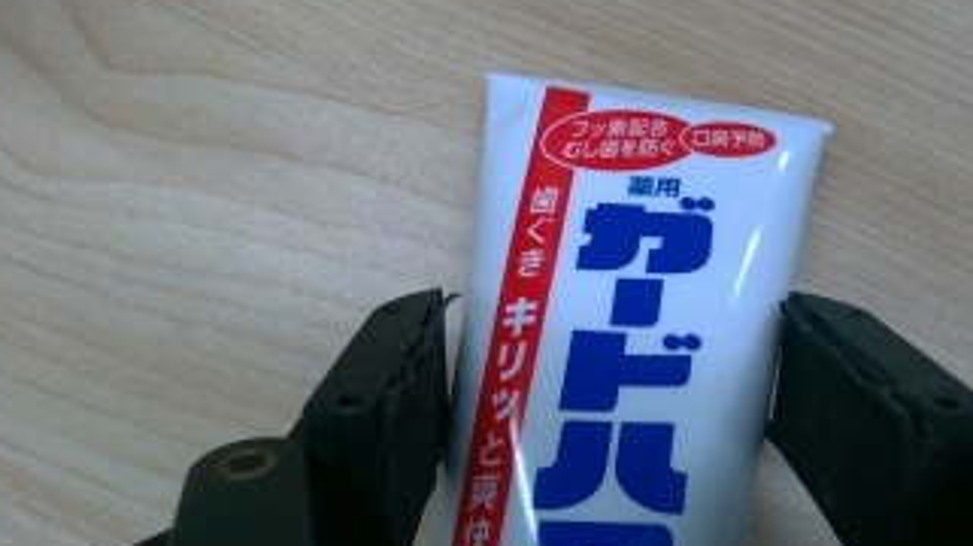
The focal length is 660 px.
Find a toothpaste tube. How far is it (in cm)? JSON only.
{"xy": [650, 186], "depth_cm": 10.3}
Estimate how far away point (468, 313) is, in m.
0.087
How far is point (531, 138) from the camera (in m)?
0.106
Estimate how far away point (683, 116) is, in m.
0.109
